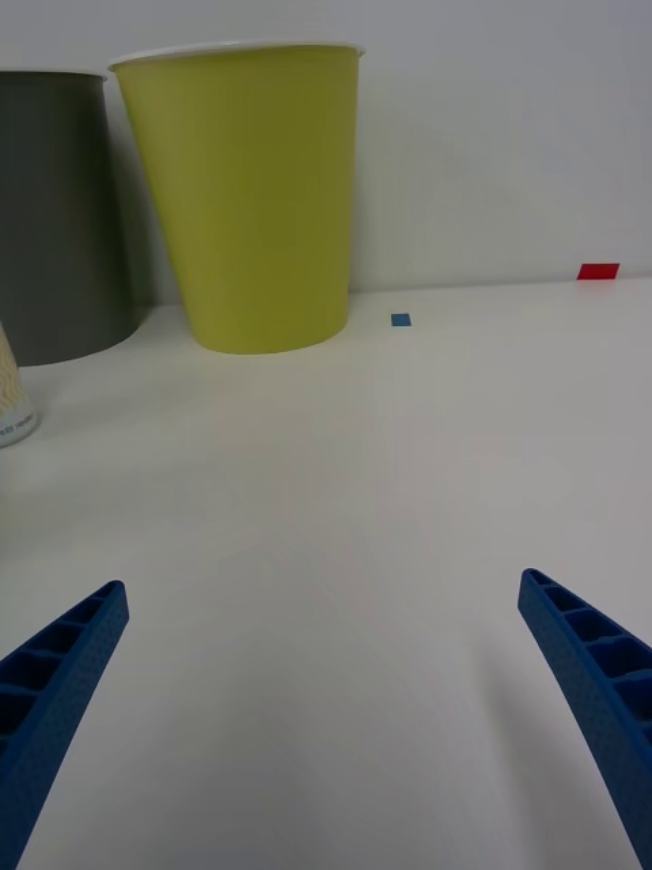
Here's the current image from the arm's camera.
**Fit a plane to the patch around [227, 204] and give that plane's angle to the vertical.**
7 degrees

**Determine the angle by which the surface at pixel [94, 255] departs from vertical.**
4 degrees

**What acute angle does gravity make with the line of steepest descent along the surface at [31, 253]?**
5 degrees

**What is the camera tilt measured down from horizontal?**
31 degrees

